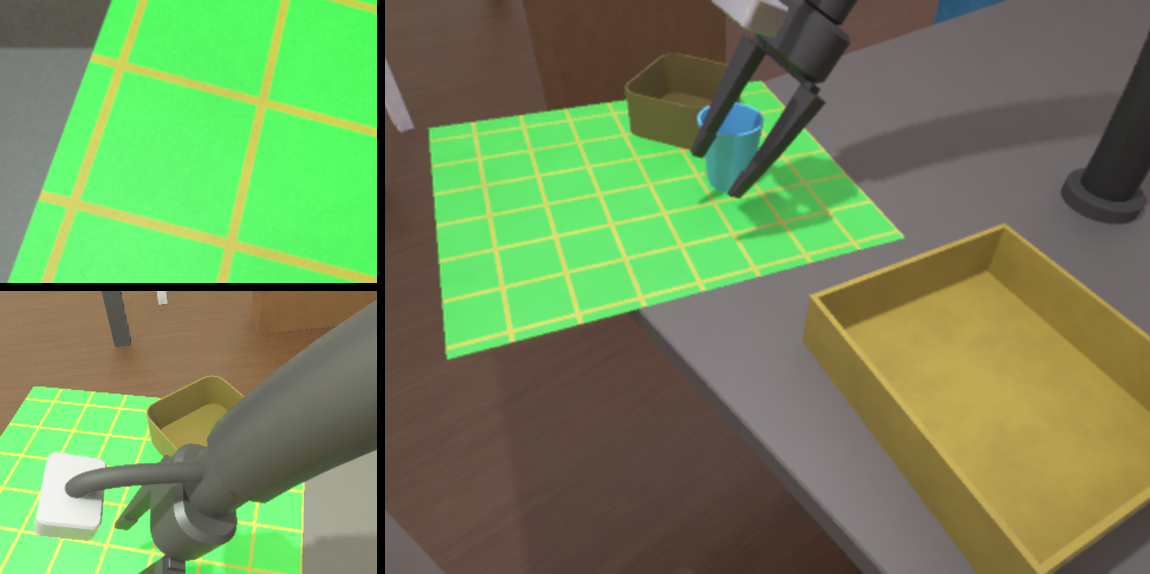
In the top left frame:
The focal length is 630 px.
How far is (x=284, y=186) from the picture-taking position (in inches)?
9.40

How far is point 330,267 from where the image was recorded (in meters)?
0.230

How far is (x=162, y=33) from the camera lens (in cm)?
25.7

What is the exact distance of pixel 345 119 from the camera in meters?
0.250

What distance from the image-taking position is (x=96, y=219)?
23.0 centimetres

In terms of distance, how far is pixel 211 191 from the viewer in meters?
0.236

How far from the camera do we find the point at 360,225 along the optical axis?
236 mm

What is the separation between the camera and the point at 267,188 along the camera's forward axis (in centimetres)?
23.8
